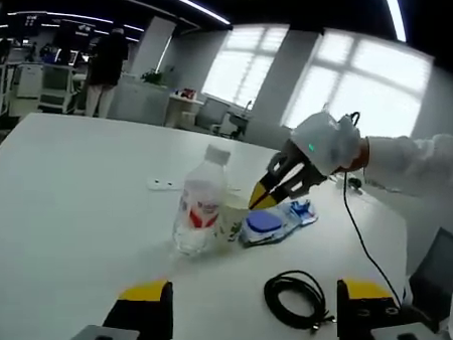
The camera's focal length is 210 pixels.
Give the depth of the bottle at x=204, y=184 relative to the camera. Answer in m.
Looks like 0.270 m.
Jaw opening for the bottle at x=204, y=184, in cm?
Roughly 5.4 cm.
